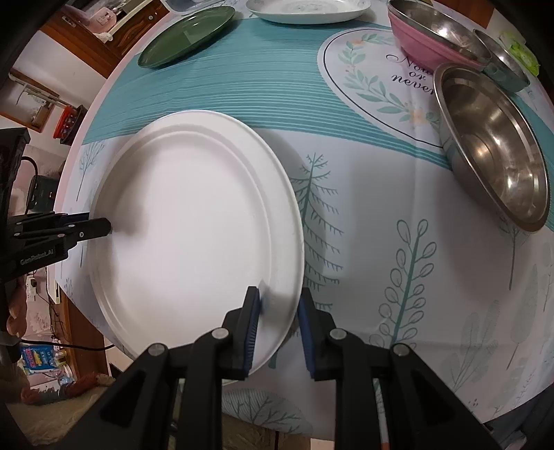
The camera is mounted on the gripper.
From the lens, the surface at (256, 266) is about 12.9 centimetres away.
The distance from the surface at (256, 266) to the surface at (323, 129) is 11.3 centimetres.
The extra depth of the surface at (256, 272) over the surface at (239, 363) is 6.4 centimetres.
